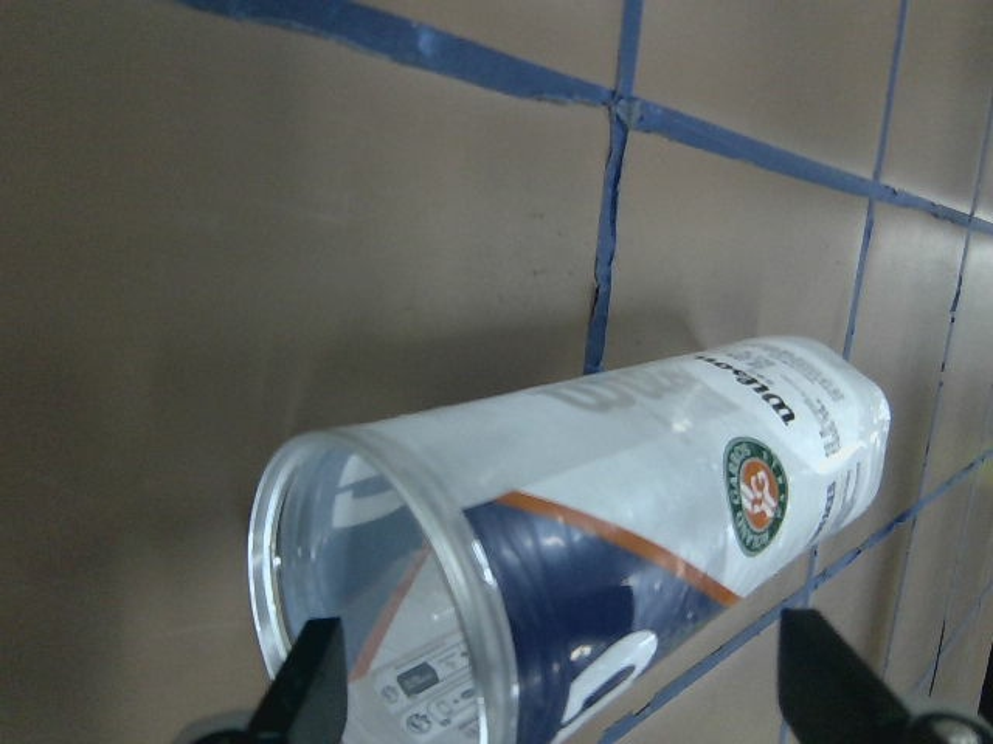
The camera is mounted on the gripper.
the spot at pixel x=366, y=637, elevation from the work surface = 2.3cm
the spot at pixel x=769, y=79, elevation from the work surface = 0.0cm
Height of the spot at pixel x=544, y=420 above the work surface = 4.8cm
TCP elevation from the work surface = 5.2cm
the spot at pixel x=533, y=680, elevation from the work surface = 7.4cm
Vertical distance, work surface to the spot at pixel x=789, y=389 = 6.1cm
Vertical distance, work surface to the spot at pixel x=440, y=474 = 5.3cm
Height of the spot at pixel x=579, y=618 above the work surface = 7.3cm
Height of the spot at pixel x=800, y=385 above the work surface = 6.1cm
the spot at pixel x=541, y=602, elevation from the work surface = 7.1cm
